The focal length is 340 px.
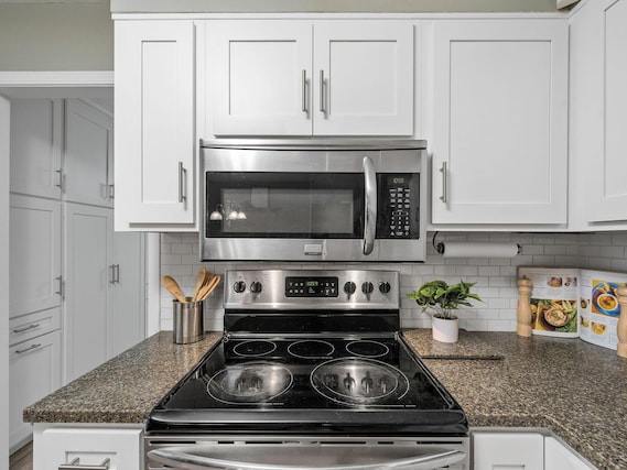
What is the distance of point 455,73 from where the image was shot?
1.25 meters

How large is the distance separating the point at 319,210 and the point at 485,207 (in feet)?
2.03

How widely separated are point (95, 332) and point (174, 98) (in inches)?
94.8

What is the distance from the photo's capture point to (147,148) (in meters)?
1.27

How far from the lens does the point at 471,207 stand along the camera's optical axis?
4.11 feet

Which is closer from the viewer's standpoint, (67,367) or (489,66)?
(489,66)

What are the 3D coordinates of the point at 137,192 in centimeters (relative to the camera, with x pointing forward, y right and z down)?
(127, -66, -16)

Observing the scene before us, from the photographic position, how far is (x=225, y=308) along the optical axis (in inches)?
57.5

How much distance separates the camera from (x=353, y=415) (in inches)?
33.4

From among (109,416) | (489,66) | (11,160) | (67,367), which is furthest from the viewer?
(67,367)

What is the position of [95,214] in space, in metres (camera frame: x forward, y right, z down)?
(2.85, -1.82, -0.18)

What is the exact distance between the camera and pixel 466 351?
4.19ft

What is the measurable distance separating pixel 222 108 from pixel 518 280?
1.46 meters

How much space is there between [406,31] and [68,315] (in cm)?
284

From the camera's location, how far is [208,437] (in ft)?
2.77

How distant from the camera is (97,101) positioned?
289 centimetres

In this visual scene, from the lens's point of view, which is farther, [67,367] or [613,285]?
[67,367]

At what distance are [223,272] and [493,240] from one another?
127 centimetres

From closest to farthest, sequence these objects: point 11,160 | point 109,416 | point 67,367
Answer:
1. point 109,416
2. point 11,160
3. point 67,367

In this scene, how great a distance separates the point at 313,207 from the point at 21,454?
8.57 ft

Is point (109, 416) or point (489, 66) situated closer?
point (109, 416)

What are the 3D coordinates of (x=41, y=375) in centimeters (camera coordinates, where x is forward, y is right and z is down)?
(231, -184, 95)

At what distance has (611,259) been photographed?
140 cm
